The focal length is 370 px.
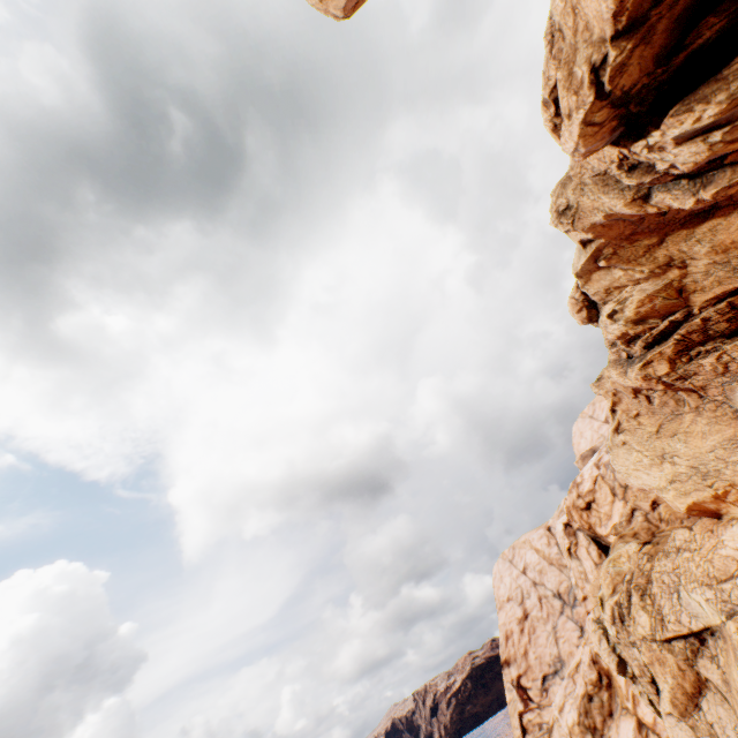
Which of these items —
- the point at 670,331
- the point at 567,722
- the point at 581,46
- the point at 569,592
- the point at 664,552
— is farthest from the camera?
the point at 569,592

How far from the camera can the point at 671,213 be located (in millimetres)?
20391

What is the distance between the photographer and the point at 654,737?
39.8m

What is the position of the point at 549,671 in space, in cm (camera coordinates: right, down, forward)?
(3469, 5819, 7094)

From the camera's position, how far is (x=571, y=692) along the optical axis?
51.6 metres

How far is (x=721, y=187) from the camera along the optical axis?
14.7 meters

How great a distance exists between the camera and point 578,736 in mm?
47219

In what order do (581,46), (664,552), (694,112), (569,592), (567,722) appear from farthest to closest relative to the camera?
(569,592) → (567,722) → (664,552) → (581,46) → (694,112)

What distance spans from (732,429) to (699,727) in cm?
2401

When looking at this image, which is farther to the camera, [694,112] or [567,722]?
[567,722]

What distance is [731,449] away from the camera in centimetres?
2872

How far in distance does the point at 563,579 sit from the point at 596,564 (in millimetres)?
21689

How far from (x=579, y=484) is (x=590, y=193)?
52.6 metres

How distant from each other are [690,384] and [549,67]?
25.2 m

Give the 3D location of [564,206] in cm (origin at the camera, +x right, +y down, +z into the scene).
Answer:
(1213, -1006, 2291)

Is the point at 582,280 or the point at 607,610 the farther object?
the point at 607,610

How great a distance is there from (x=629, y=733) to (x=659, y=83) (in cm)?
6244

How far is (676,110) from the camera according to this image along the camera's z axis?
480 inches

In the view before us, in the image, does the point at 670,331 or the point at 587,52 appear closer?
the point at 587,52

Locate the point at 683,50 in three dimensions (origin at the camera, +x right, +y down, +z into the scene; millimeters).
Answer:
(9460, -9599, 11109)

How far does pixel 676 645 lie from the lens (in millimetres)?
32000

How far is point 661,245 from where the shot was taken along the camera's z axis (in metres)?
22.8

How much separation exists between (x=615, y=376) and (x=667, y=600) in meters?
20.9
